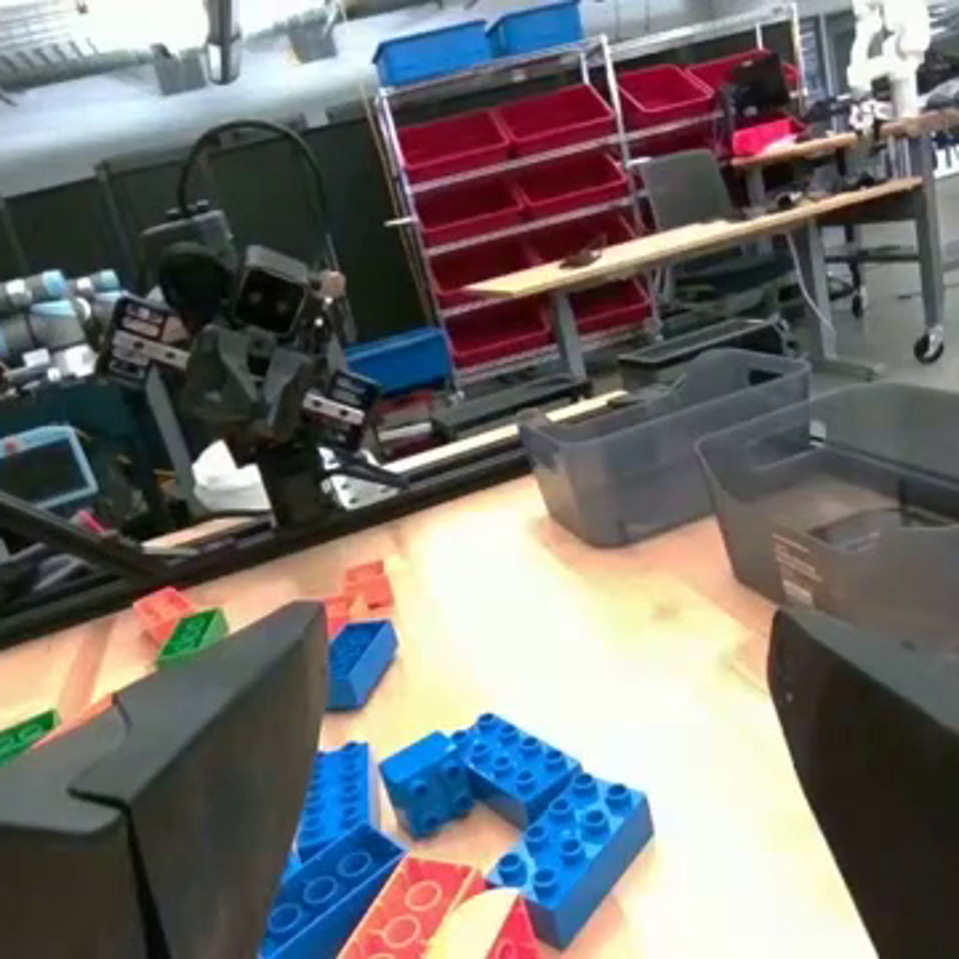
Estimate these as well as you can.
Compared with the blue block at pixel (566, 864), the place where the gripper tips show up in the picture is higher.
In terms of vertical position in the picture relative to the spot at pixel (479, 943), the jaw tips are further up.
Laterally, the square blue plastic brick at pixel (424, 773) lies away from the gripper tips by 0.034 metres left.
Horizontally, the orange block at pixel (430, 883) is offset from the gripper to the left.
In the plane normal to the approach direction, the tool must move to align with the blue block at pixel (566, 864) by 0.020 metres right and 0.178 metres down.
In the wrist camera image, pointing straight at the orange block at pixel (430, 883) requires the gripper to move down.
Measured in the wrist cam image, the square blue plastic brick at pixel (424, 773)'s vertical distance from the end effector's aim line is 0.185 metres down.
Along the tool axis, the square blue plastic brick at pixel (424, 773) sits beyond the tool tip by 0.201 metres.
